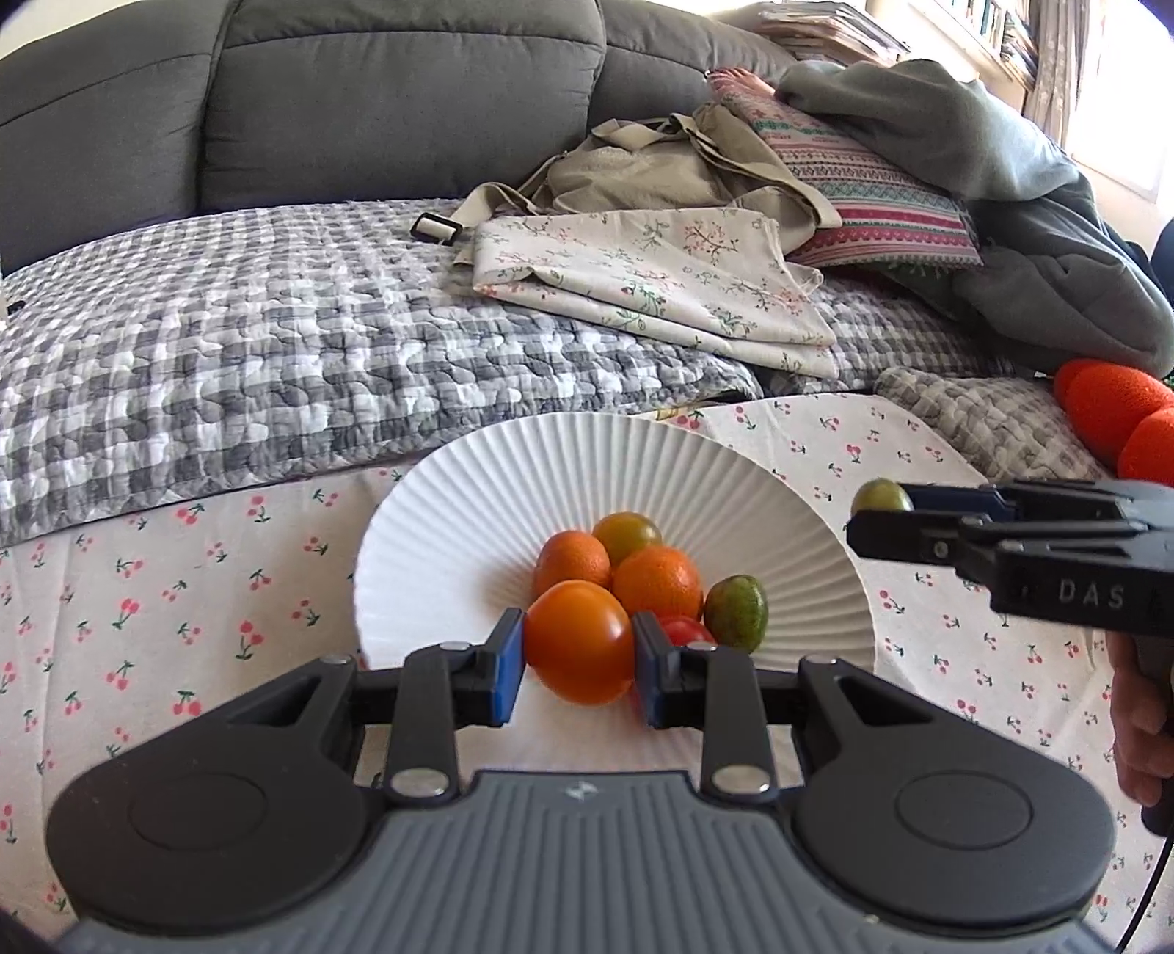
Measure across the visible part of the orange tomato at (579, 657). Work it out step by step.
Actual size: about 3.3 cm
Opposite edges: (579, 580), (579, 704)
Size in pixels = 704 - 580 = 124 px
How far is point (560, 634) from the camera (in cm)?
13.4
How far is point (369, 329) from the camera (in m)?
0.314
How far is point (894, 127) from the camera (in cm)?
47.9
